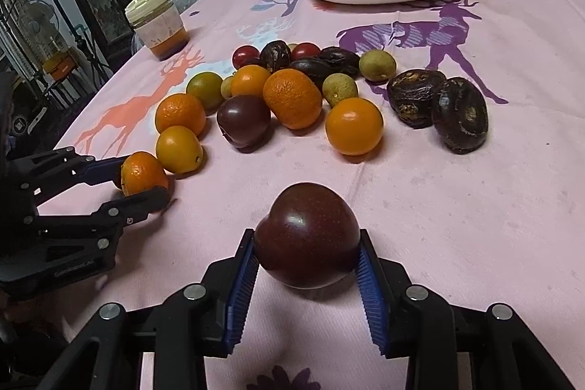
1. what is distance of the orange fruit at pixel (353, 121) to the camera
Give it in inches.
6.3 inches
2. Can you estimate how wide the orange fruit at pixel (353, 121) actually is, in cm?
3.3 centimeters
